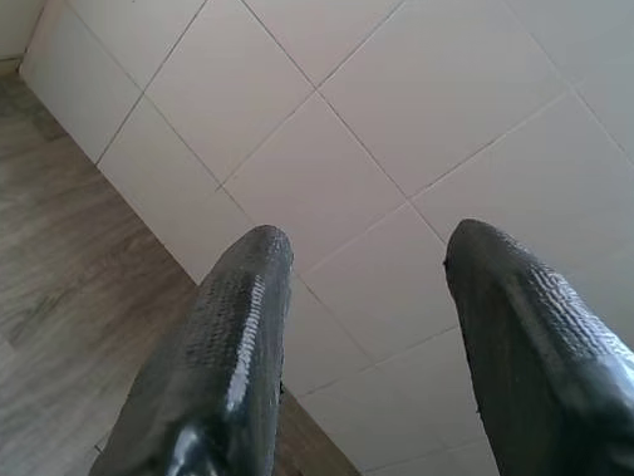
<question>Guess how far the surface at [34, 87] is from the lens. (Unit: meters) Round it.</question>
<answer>approx. 0.91 m</answer>
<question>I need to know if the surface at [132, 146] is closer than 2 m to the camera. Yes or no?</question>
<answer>yes</answer>
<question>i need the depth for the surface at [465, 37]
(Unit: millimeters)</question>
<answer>approx. 555 mm</answer>
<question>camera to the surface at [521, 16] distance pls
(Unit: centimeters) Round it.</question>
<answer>approx. 52 cm</answer>
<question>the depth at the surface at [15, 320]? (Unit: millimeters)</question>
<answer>approx. 730 mm</answer>
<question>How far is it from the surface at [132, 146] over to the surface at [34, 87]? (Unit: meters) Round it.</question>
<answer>approx. 0.23 m</answer>
